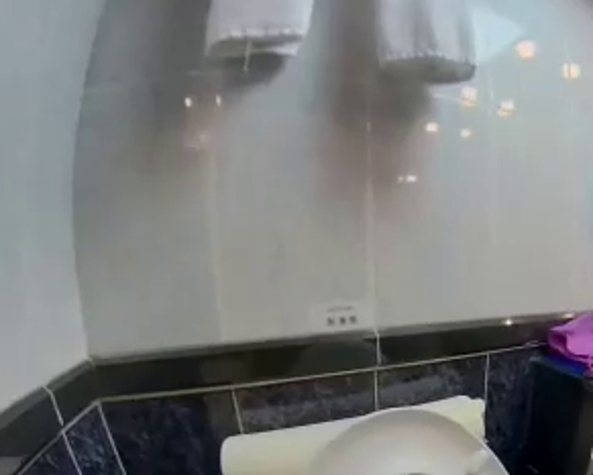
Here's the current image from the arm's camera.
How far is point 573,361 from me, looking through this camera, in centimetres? 38.7 cm
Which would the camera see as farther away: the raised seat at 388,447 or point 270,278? point 270,278
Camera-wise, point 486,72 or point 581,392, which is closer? point 581,392
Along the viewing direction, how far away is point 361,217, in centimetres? 48.9 cm
